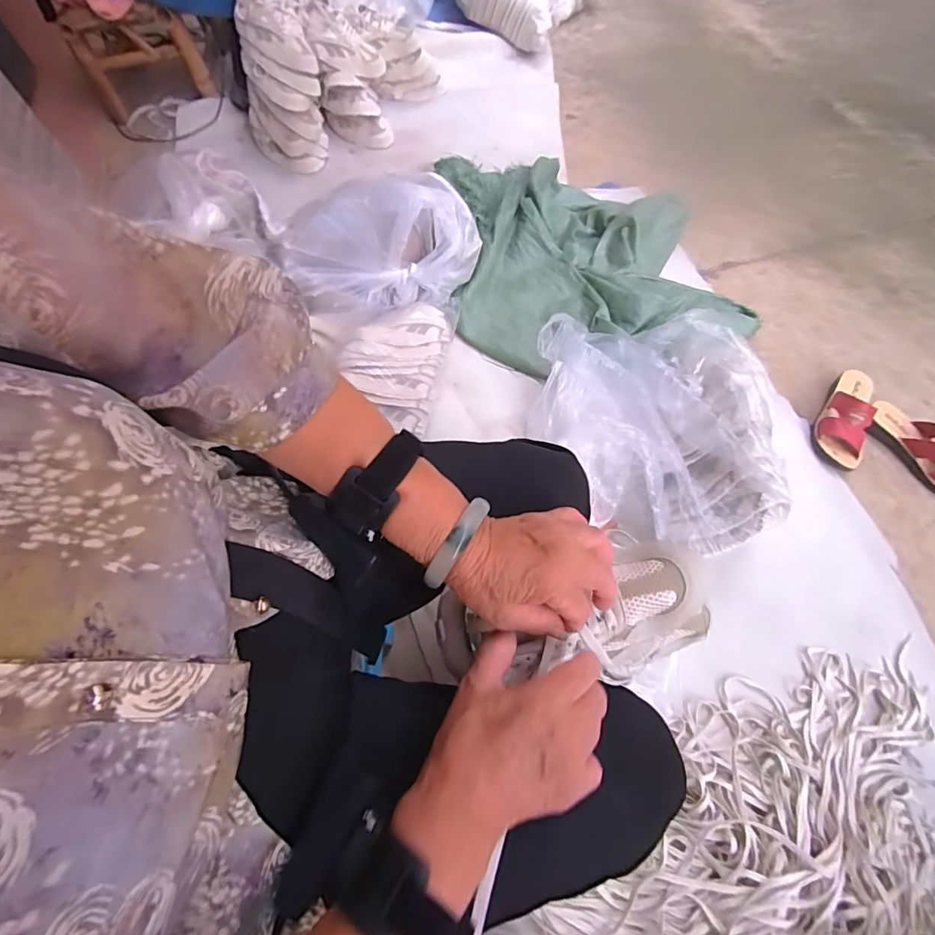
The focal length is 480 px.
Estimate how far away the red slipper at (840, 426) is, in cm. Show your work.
Edges: (859, 370), (831, 464)
True size across the line of sight ≈ 18.7 cm
Apparent size = √((859 - 831)² + (464 - 370)²) = 98 px
Depth = focal length × true size / apparent size = 480 × 18.7 / 98 = 91.6 cm
